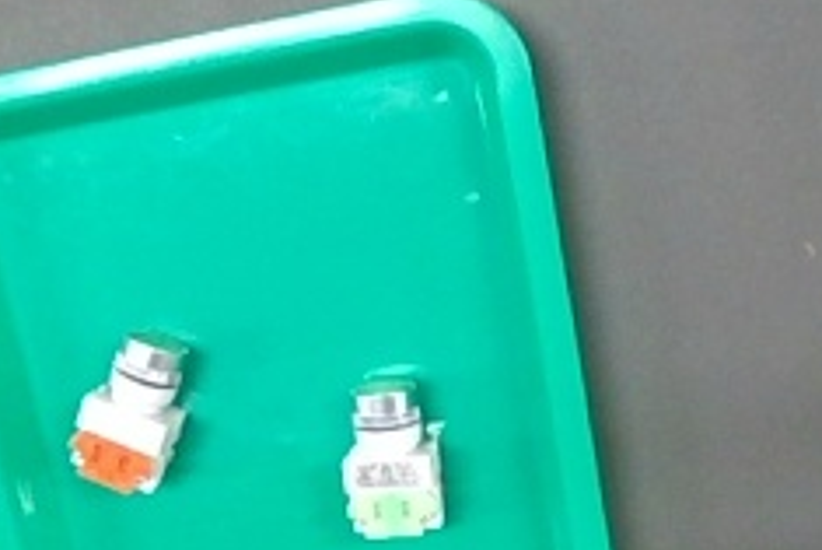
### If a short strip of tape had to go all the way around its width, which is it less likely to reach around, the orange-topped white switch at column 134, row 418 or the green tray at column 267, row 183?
The green tray

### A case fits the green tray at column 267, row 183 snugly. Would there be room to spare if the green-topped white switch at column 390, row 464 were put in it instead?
Yes

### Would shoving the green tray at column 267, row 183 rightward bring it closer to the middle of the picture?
Yes

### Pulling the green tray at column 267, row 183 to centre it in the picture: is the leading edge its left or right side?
Right

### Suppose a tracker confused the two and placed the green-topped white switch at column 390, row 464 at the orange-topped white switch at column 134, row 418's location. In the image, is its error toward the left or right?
Left

